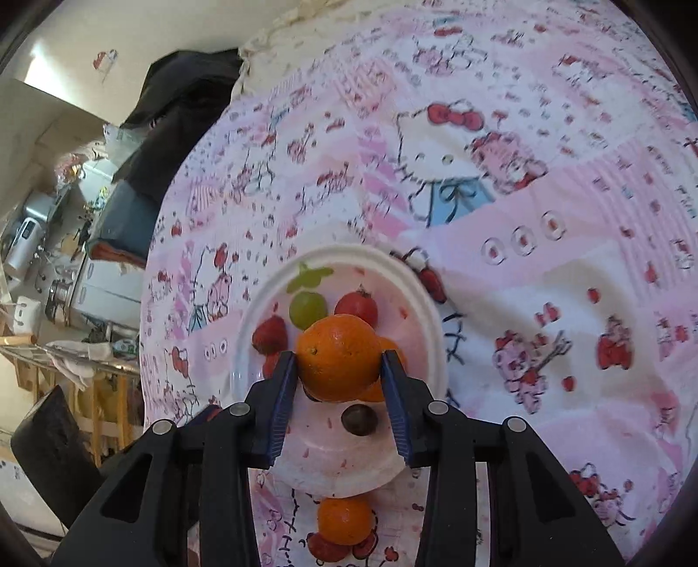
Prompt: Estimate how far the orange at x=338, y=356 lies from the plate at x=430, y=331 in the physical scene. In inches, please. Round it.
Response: 3 inches

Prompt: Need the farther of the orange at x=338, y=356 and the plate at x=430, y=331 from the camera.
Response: the plate

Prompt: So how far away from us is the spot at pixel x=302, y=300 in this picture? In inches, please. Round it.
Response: 9 inches

